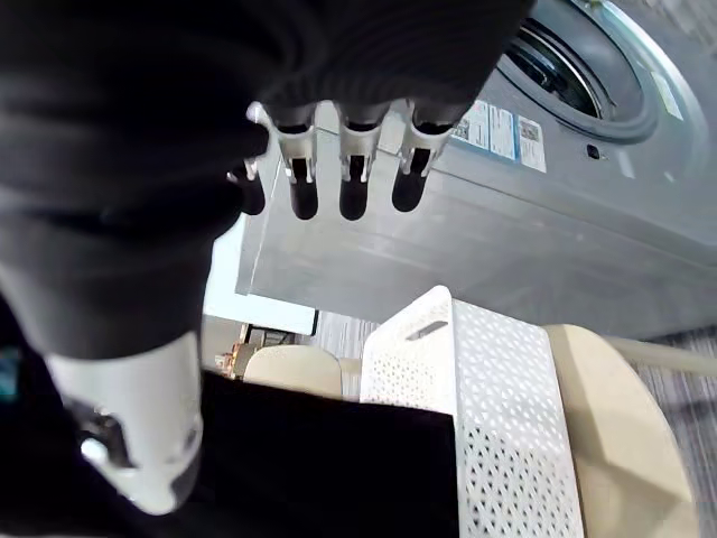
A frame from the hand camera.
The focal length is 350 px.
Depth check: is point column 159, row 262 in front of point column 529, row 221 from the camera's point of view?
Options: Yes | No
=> Yes
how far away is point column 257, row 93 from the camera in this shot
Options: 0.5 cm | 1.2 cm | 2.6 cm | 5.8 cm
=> 5.8 cm
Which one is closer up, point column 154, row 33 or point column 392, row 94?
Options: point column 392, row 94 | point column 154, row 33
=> point column 154, row 33
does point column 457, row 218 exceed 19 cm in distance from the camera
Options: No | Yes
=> Yes
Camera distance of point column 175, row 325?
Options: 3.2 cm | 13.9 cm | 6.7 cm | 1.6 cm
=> 6.7 cm
